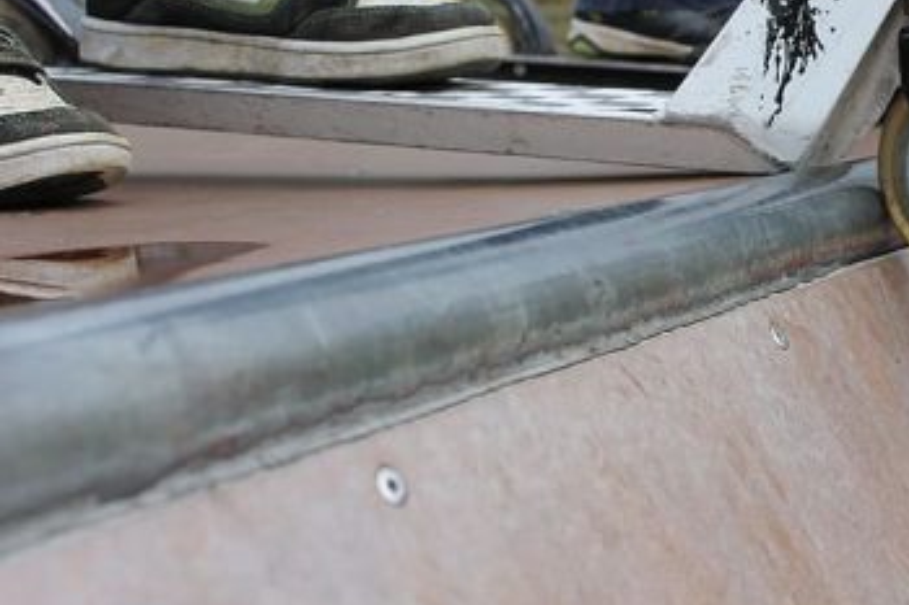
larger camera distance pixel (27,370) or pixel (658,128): pixel (658,128)
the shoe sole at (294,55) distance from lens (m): 1.49
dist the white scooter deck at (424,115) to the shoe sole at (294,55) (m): 0.09
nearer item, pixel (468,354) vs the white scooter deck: pixel (468,354)
